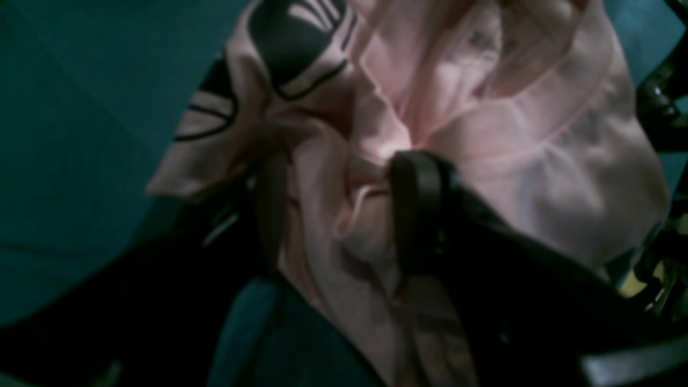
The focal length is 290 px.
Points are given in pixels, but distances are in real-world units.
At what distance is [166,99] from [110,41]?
0.107ft

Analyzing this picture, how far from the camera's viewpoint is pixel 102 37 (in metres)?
0.127

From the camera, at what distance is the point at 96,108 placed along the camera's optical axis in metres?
0.127

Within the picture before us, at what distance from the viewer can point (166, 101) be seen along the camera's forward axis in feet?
0.442

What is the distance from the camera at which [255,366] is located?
5.90 inches

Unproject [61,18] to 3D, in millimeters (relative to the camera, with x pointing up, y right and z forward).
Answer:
(77, -124, 122)

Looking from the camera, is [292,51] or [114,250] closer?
[292,51]

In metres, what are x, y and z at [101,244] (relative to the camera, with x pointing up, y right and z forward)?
(-0.021, -0.111, 0.129)

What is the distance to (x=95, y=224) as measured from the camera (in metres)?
0.128

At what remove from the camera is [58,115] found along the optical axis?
0.403 ft

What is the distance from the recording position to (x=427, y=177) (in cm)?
8.4

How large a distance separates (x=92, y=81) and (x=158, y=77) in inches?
1.04

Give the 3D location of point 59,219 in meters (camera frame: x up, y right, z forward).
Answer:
(-0.010, -0.125, 0.124)

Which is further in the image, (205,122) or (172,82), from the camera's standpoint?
(172,82)

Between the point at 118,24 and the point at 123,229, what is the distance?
9.2cm

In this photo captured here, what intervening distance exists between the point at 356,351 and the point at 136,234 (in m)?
0.128

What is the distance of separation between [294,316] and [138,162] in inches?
4.19

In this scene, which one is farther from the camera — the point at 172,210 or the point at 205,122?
the point at 172,210

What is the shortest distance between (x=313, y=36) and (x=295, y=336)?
0.465ft

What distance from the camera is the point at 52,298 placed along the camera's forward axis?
0.124 metres

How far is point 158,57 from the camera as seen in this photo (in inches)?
5.25
